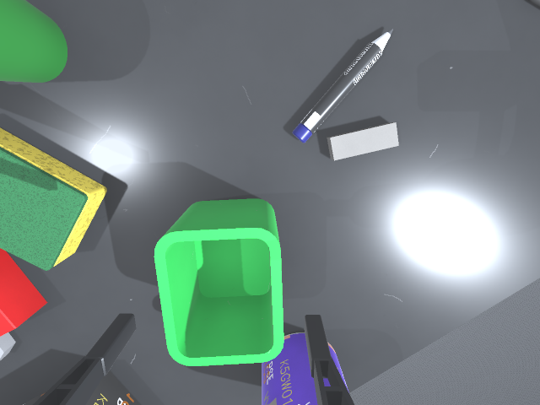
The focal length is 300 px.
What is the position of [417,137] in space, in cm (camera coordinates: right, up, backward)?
(12.0, 5.3, -24.5)

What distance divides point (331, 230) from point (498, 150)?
0.15 m

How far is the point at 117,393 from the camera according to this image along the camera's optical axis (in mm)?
284

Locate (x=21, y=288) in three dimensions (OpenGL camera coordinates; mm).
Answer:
(-211, -73, -255)

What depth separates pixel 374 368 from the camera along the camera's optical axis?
0.981ft

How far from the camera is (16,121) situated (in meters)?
0.23

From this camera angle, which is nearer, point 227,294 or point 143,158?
point 143,158

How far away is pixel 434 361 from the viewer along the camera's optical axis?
1359mm

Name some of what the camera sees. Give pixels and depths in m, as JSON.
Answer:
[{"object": "bin", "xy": [222, 283], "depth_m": 0.269}, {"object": "sponge", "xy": [42, 203], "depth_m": 0.215}, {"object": "block", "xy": [363, 141], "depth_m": 0.233}, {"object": "marker", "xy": [341, 88], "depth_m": 0.222}]

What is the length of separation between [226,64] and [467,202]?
0.759 ft

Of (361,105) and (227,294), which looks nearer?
(361,105)

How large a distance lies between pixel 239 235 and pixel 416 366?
154.5 cm

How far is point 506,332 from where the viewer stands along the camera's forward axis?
1.33 meters

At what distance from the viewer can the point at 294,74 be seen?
0.759 ft

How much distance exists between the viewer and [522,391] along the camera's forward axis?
1414 mm

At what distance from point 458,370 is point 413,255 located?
1511mm

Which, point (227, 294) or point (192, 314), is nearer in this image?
point (192, 314)

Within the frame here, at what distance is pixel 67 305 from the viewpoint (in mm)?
273
